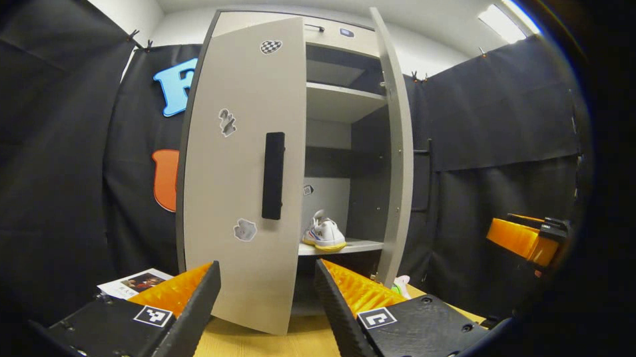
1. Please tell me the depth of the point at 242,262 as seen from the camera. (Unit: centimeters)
The point at 242,262 sits about 35cm away.
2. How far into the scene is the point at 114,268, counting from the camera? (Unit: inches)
Approximately 22in.
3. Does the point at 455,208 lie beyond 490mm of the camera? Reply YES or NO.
YES
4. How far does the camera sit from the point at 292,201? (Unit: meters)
It's about 0.35m away.
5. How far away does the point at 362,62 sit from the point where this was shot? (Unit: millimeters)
Maybe 560mm.
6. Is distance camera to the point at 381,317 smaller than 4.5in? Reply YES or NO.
YES
